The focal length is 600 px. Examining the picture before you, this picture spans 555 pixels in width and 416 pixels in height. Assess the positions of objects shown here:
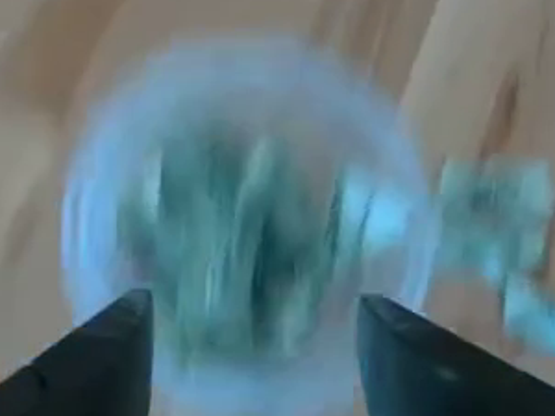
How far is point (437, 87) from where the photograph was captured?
297mm

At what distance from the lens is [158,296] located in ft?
0.601

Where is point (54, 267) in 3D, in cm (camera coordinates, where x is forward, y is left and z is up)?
(23.2, 9.0, -2.4)

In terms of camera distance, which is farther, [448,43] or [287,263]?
[448,43]

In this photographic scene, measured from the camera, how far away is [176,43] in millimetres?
263

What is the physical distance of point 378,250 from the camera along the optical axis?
189mm

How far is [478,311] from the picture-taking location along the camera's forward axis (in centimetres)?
28.1

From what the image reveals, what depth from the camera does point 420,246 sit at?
0.185m

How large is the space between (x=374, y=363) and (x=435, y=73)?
0.220 meters

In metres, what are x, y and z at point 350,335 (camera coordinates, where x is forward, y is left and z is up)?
(0.190, -0.022, -0.040)

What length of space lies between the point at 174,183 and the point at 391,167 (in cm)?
6.7

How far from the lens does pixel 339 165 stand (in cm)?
19.6

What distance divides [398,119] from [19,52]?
0.172m

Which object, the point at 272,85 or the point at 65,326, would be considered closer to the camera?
the point at 272,85

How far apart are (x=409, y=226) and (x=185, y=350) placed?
0.077 m

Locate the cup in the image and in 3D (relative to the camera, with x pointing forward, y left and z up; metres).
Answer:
[252,235], at (0.187, 0.008, -0.009)

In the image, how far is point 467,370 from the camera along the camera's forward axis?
79 mm

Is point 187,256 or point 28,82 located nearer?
point 187,256
